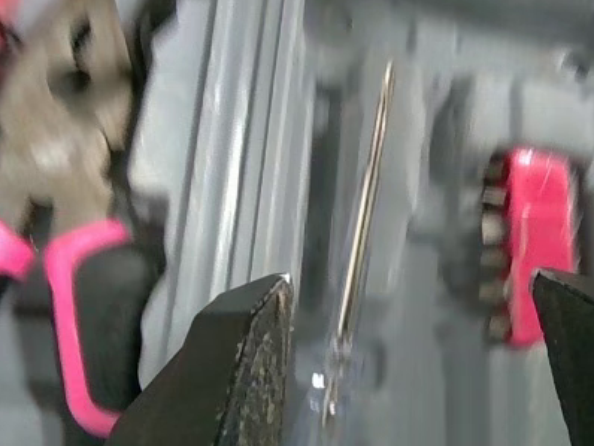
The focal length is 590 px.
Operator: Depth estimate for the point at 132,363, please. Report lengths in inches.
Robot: Approx. 4.8 inches.
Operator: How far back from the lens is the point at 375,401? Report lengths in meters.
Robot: Approx. 0.130 meters.
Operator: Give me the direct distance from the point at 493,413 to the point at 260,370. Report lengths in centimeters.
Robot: Approx. 6.7 centimeters.
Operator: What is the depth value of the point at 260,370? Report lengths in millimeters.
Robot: Approx. 86 millimeters.
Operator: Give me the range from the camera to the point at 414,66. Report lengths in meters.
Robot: Approx. 0.146 meters.
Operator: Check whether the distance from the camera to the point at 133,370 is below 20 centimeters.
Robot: Yes.
